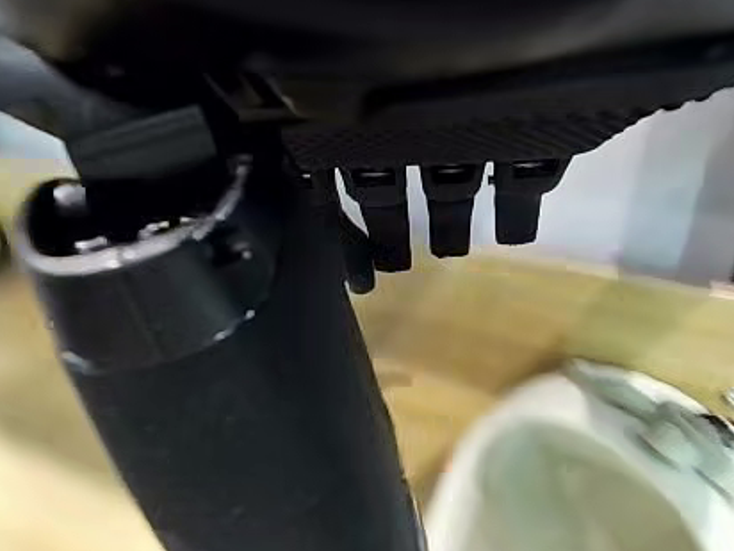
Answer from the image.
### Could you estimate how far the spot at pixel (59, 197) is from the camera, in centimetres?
around 6.2 cm

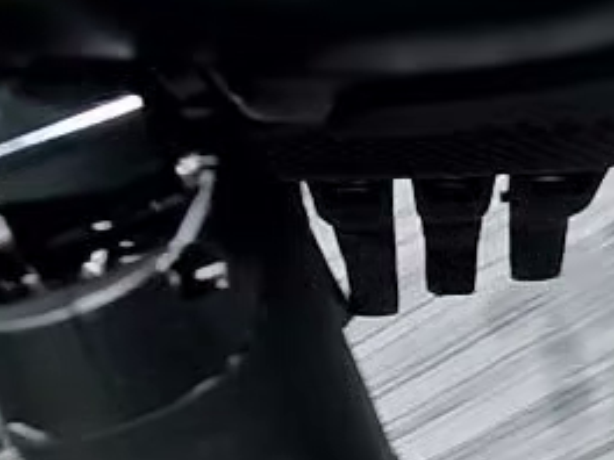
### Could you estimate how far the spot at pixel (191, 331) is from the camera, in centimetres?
around 6.2 cm

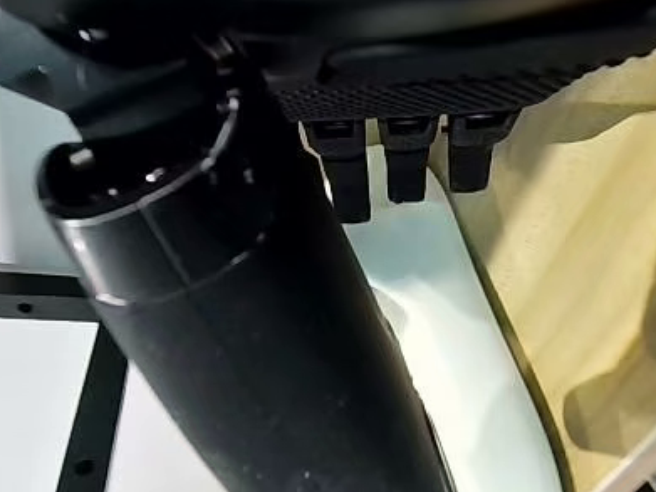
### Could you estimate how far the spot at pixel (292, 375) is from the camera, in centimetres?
around 6.8 cm

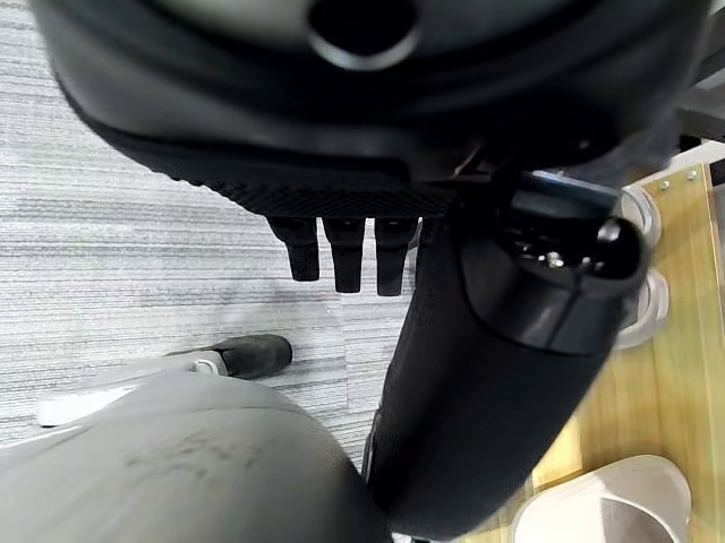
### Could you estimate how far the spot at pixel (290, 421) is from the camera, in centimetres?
around 11.6 cm

